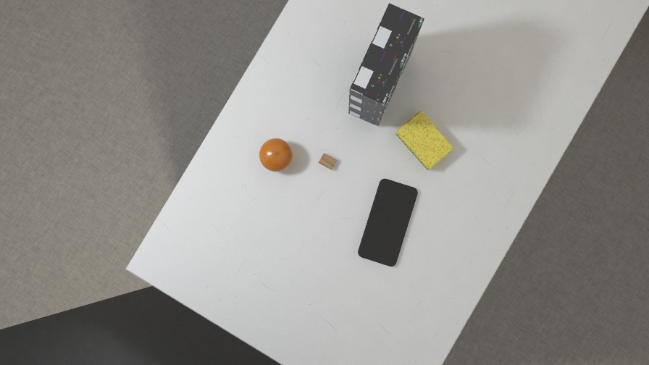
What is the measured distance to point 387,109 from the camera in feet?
4.141

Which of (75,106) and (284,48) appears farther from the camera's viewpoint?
(75,106)

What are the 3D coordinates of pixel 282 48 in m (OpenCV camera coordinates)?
(-0.081, -0.257, 1.277)

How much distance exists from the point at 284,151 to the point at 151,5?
1.224 metres

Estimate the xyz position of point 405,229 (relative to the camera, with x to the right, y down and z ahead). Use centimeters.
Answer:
(15.1, 8.8, 123.7)

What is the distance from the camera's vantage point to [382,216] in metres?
1.240

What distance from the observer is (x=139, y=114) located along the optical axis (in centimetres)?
217.0

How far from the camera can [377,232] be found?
48.74 inches

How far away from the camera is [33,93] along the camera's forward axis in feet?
7.167

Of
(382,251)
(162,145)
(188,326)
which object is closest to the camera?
(382,251)

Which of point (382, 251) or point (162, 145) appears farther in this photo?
point (162, 145)

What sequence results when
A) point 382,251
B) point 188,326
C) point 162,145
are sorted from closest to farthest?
point 382,251 → point 188,326 → point 162,145

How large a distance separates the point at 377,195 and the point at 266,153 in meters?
0.221

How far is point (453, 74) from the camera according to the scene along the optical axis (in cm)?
126.4

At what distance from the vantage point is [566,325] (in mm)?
2083

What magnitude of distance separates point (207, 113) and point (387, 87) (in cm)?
122.0

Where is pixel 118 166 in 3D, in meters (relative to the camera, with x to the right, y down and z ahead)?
(-0.667, -0.053, 2.159)

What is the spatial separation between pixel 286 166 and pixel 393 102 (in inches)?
9.37

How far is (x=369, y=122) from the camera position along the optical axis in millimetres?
1252

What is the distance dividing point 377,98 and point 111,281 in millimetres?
1403

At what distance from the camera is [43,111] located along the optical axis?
7.150ft

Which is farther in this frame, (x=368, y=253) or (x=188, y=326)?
(x=188, y=326)

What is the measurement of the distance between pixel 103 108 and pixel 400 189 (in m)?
1.293
